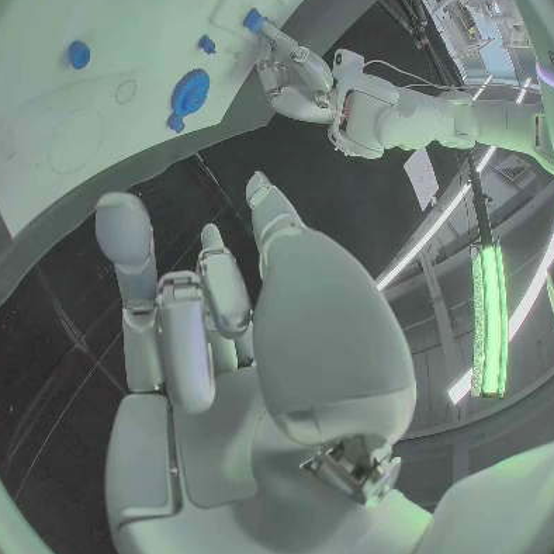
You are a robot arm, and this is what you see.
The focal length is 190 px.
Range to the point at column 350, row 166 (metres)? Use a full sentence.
The distance from the camera to the point at column 350, row 166 is 0.935 m.
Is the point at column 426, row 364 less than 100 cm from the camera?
no
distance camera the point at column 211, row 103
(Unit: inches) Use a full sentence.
The camera is separated from the point at column 211, row 103 by 10.4 in.
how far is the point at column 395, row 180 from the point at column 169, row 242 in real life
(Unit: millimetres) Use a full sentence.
A straight line from the point at column 169, row 242 to the point at column 395, row 180 would be 1253 mm long.
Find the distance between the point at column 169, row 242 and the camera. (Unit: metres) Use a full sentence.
The point at column 169, row 242 appears at a camera distance of 0.697 m.
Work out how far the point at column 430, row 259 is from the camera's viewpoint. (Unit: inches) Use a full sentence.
The point at column 430, row 259 has a depth from the camera of 101.9 in.
